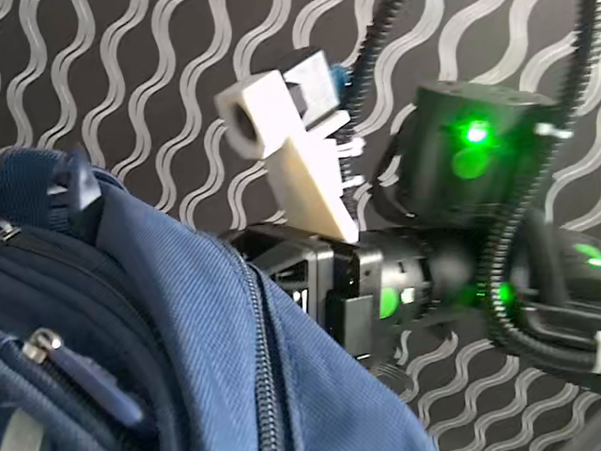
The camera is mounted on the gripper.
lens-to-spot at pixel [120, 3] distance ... 0.51 metres
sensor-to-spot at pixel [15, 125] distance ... 0.55 metres
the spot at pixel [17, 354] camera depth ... 0.12 metres
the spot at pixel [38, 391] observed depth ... 0.11 metres
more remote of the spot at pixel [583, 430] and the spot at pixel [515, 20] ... The spot at pixel [583, 430]
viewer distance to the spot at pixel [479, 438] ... 0.73 metres
